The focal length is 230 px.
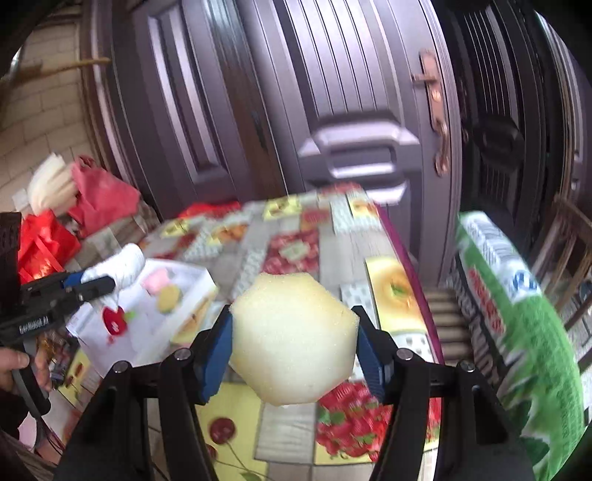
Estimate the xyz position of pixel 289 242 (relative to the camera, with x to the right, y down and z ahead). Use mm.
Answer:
(-8, -18, 525)

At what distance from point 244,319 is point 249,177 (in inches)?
37.37

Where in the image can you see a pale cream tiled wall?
[41,107]

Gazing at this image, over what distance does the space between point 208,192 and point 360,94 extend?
32.67 inches

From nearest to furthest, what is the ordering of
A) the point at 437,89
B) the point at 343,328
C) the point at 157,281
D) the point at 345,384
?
the point at 343,328 < the point at 345,384 < the point at 157,281 < the point at 437,89

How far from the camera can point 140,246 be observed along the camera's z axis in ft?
2.395

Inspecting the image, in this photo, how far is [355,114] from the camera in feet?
2.473

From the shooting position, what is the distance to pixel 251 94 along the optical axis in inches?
25.62

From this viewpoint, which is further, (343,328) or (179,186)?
(179,186)

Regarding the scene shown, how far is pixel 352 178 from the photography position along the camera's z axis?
90.9 centimetres

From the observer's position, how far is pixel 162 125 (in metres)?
0.868

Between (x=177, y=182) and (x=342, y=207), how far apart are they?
0.898 m

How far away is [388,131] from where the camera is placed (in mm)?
767

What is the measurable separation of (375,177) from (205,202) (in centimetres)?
82.9

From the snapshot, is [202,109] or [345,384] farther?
[202,109]

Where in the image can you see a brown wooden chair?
(560, 261)

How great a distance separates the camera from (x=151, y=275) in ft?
1.514

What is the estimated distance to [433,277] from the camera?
1.135 metres

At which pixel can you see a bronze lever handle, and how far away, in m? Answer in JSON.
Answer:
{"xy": [435, 107], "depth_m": 0.637}

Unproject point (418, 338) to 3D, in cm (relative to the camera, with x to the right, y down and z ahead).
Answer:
(16.3, 11.5, 25.0)

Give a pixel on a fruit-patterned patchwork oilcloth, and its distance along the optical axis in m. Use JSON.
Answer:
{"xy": [296, 255], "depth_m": 0.478}
